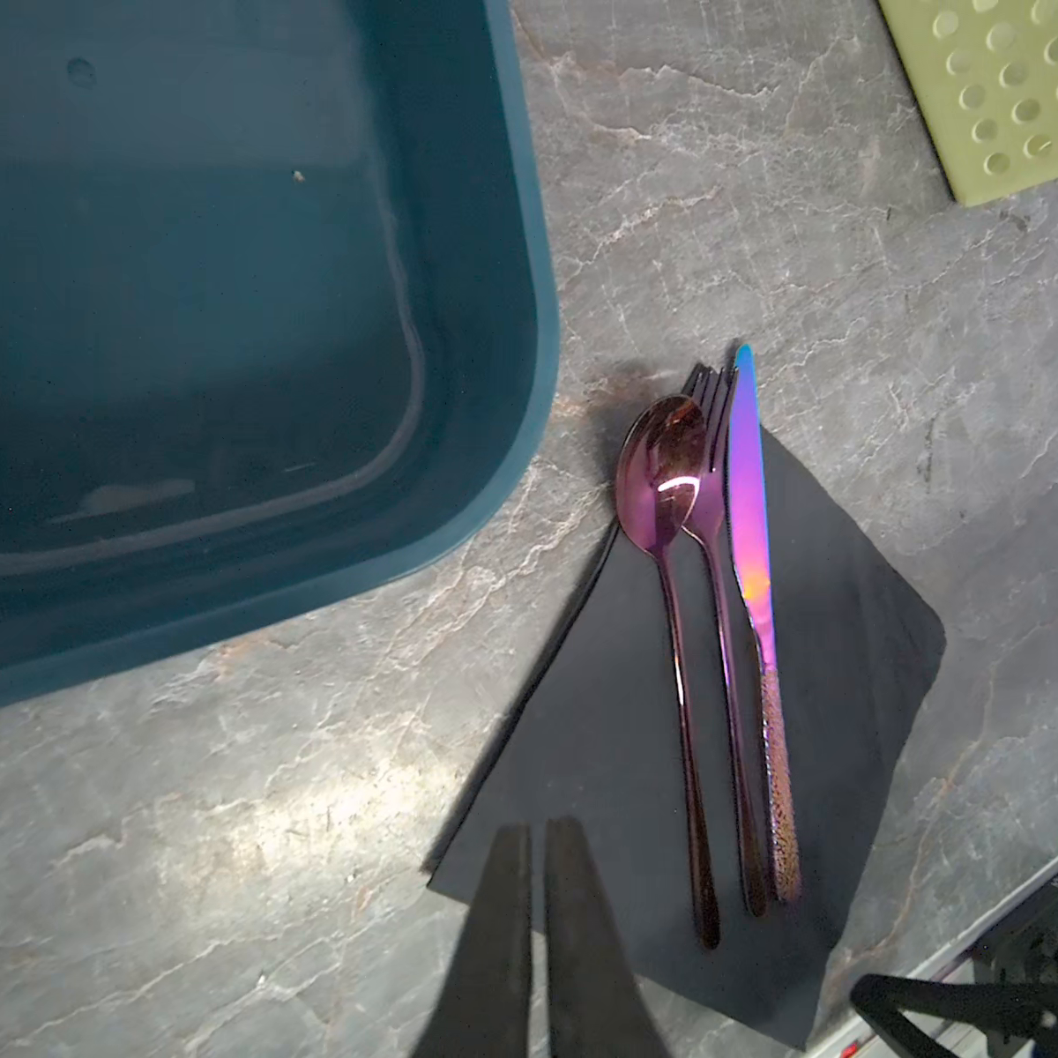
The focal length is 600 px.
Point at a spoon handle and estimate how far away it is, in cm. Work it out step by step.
Pixel: (707, 920)
Opposite edges: (660, 549), (710, 948)
Size in the image = √((710 − 660)² + (948 − 549)²) = 402 px
Real size ≈ 15.7 cm
Depth = focal length × real size ÷ size in the image = 600 × 15.7 ÷ 402 = 23.4 cm
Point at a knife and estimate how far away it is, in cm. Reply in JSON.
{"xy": [748, 519], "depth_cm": 24.2}
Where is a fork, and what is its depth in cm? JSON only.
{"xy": [707, 387], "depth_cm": 21.8}
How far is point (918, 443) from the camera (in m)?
0.290
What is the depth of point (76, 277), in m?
0.145
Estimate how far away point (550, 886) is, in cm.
7.8
